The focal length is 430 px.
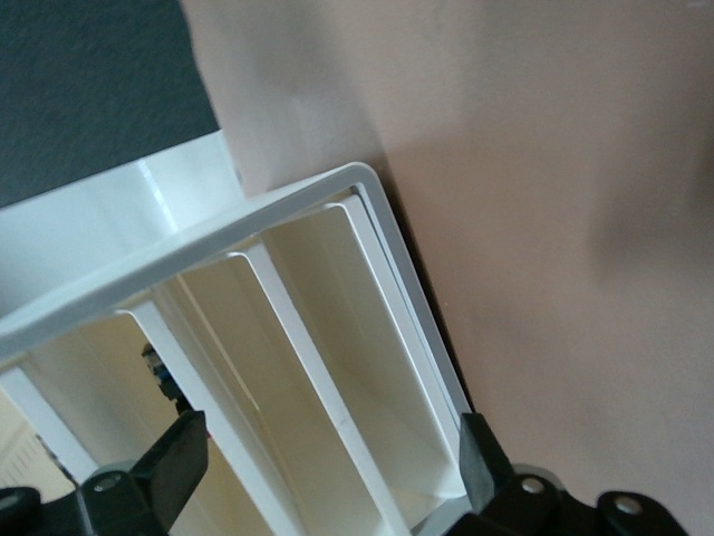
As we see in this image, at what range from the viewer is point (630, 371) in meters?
0.170

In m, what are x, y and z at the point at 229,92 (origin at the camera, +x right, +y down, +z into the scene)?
(-0.156, -0.215, 0.513)

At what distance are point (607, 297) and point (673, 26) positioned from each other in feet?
0.303

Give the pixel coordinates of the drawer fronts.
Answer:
(336, 357)

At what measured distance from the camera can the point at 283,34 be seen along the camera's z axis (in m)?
0.306

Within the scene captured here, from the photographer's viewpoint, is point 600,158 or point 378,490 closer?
point 600,158

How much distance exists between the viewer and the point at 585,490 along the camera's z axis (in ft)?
0.785

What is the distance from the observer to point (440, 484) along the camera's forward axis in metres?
0.348

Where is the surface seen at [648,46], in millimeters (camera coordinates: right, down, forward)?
(77, -60, 114)

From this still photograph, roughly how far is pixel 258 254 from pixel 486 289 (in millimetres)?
128

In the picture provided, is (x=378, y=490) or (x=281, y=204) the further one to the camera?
(x=378, y=490)

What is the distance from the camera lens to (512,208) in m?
0.187

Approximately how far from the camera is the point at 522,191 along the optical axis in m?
0.178

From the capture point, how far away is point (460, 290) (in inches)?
10.19

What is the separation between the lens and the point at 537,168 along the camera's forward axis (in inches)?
6.51

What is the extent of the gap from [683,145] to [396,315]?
0.638 feet

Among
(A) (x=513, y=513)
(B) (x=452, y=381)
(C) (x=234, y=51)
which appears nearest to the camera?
(A) (x=513, y=513)

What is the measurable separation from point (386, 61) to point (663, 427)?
0.668ft
